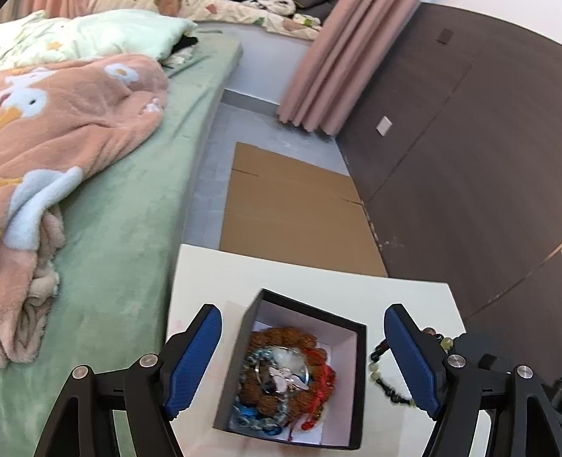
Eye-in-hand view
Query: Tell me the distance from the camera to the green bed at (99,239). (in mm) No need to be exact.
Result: I'd estimate 231 mm.
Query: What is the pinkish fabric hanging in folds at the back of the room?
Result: It is a curtain.
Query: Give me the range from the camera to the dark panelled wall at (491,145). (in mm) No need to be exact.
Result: 628 mm, roughly.
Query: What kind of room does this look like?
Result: It looks like a bedroom, with a bed along the left side.
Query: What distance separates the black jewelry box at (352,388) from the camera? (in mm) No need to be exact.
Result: 185 mm or so.
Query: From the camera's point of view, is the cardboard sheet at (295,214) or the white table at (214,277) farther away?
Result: The cardboard sheet is farther.
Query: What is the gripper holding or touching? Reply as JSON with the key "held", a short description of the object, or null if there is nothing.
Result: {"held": null}
